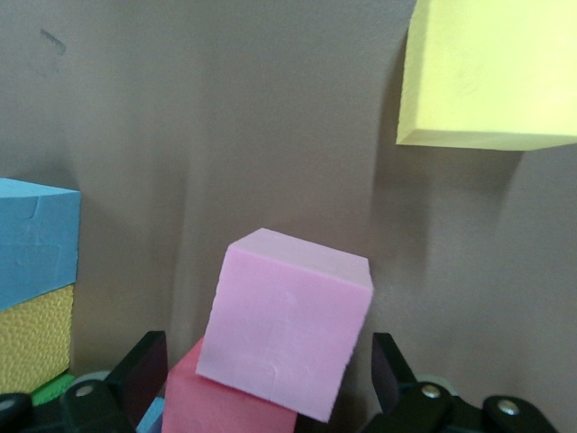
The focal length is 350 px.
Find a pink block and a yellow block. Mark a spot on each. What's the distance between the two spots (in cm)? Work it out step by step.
Pink block: pixel (293, 297), depth ≈ 13.7 cm
Yellow block: pixel (34, 327), depth ≈ 20.2 cm
Difference across the image ≈ 15.4 cm
Depth difference = 20.2 - 13.7 = 6.5 cm
Distance = sqrt(difference across the image^2 + depth difference^2) = sqrt(15.4^2 + 6.5^2) = 16.7 cm
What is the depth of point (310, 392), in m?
0.140
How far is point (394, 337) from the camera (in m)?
0.194
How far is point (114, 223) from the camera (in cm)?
21.6
